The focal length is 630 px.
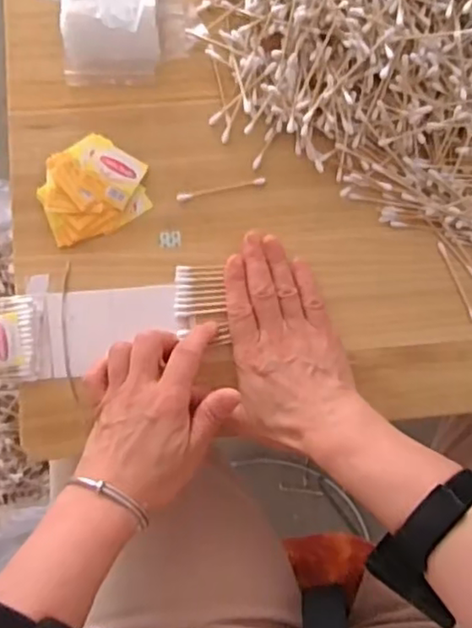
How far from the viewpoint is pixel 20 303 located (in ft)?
1.506

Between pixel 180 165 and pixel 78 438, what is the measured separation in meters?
0.211

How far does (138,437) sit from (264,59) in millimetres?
285

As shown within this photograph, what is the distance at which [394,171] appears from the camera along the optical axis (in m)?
0.467

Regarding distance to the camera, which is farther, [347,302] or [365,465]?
[347,302]

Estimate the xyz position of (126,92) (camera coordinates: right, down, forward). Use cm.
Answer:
(-8.0, -16.6, 47.3)

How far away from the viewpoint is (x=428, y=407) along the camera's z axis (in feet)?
1.531

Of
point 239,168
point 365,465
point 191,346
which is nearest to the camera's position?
point 365,465

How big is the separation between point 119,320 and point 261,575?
21.9 centimetres

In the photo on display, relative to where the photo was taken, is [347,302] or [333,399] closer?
[333,399]

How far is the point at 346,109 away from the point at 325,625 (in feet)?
1.176

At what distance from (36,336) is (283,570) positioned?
0.257 m

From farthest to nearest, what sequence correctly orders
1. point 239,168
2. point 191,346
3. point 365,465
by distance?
point 239,168
point 191,346
point 365,465

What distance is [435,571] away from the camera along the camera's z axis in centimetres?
35.5

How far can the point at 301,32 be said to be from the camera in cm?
44.1

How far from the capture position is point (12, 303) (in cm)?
45.8

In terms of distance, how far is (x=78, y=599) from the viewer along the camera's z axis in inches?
14.80

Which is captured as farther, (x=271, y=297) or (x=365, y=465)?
(x=271, y=297)

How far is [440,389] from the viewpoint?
18.33 inches

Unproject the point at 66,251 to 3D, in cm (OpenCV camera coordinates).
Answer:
(-12.0, -4.6, 46.8)

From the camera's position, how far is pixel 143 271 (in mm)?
470

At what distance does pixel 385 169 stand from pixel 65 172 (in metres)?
0.235

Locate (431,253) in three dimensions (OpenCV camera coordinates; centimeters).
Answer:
(15.2, -4.7, 46.8)
